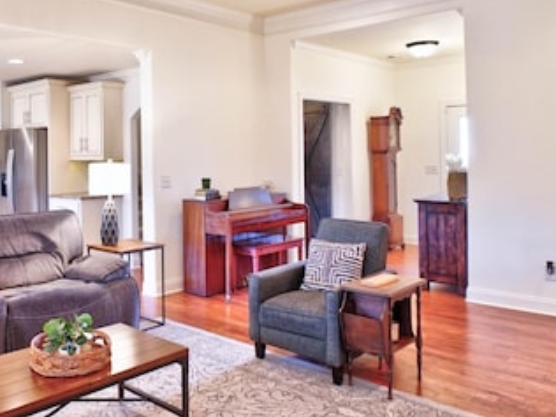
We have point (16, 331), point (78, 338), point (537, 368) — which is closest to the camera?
point (78, 338)

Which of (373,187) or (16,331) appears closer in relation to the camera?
(16,331)

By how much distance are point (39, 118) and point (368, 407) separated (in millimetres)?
5617

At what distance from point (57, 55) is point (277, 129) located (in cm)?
263

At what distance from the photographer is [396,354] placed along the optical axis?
4.04 meters

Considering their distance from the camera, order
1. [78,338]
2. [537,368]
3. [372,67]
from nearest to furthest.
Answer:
1. [78,338]
2. [537,368]
3. [372,67]

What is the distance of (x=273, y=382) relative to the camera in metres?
3.41

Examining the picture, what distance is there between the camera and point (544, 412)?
3.32 metres

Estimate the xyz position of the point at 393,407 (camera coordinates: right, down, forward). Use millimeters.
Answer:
(568, 1035, 3213)

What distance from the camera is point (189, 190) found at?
5.52m

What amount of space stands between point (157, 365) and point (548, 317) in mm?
3712

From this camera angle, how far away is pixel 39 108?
679cm

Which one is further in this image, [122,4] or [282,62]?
[282,62]

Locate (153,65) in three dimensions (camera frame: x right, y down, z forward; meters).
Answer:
(-1.21, -1.39, 5.03)

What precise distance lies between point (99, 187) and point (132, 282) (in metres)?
0.88

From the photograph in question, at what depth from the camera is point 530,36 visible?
16.3 feet

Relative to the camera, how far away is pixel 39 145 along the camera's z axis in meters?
6.69

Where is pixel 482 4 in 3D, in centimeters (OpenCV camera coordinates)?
(179, -185, 514)

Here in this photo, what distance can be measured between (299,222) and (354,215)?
216 centimetres

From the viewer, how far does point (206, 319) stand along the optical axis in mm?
4597

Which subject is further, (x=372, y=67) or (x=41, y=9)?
(x=372, y=67)

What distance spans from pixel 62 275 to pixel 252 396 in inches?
66.6

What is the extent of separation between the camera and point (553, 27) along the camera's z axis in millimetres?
4891
